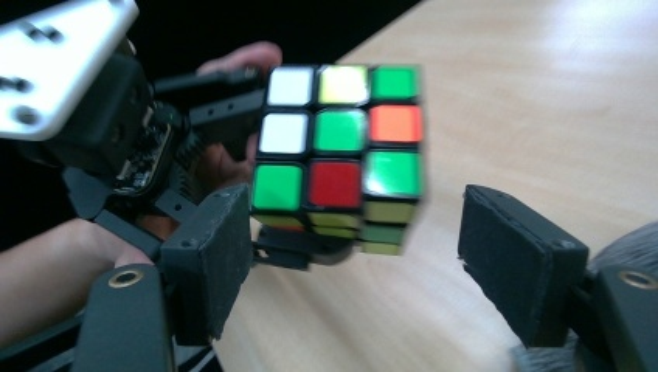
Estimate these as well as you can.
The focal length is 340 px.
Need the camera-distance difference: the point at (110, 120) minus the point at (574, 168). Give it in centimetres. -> -13
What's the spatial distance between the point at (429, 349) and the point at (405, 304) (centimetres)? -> 3
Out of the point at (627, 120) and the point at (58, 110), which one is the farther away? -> point at (627, 120)
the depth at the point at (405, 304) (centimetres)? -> 22
